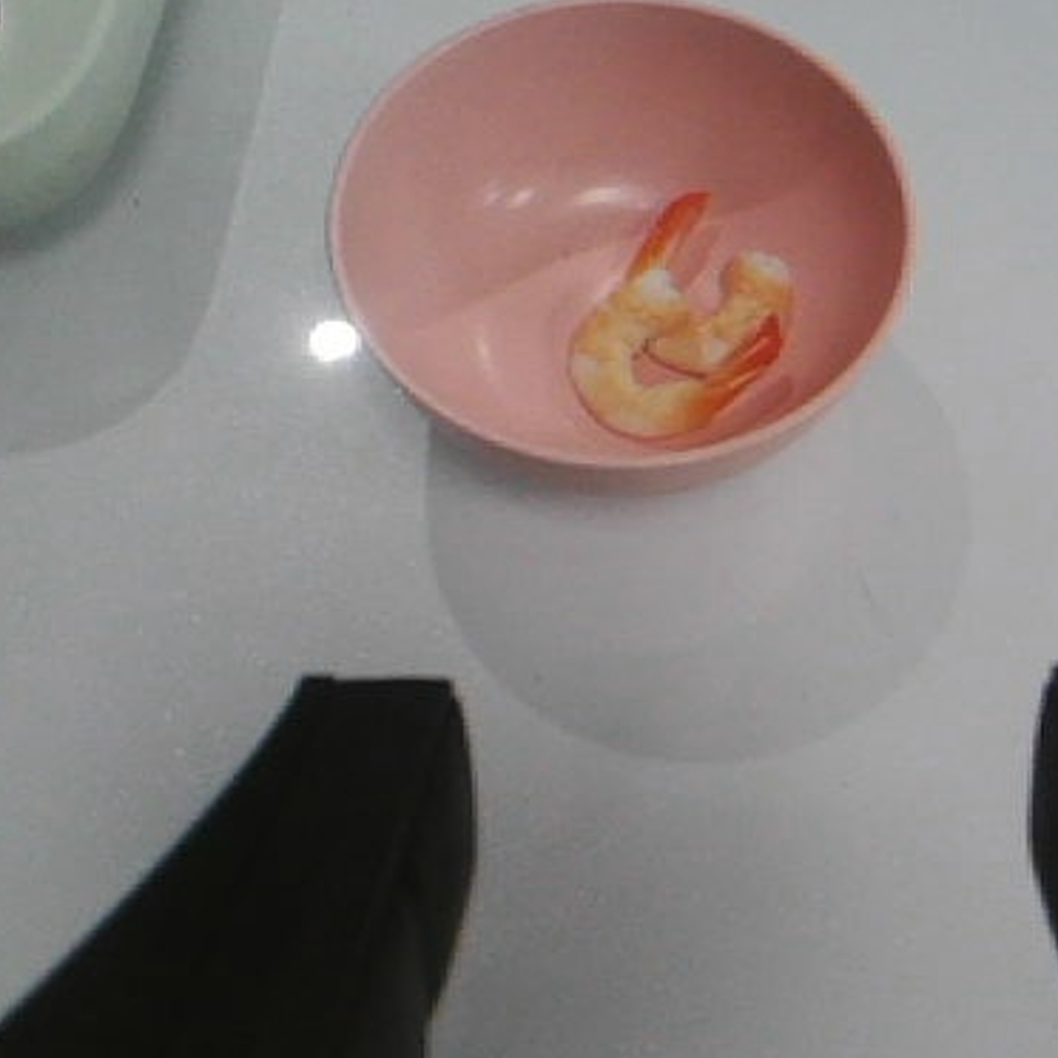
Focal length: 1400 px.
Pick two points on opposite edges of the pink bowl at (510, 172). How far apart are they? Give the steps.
Actual size ≈ 13.2 cm
Opposite edges: (341, 161), (897, 307)
Size in the image = √((897 − 341)² + (307 − 161)²) = 575 px
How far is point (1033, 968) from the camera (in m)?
0.30
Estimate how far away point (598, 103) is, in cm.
36.6
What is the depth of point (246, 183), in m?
0.39
